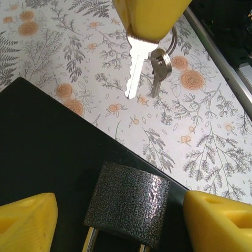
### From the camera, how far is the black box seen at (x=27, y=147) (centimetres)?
Maybe 12 centimetres.

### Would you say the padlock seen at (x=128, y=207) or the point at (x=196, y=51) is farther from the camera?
The point at (x=196, y=51) is more distant.

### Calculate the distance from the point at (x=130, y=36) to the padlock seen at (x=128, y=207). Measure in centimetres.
It's about 7 centimetres.

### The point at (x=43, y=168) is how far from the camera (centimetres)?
Looks like 11 centimetres.

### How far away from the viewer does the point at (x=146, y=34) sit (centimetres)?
I'd estimate 9 centimetres.

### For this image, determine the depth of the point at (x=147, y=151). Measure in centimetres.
Around 29 centimetres.

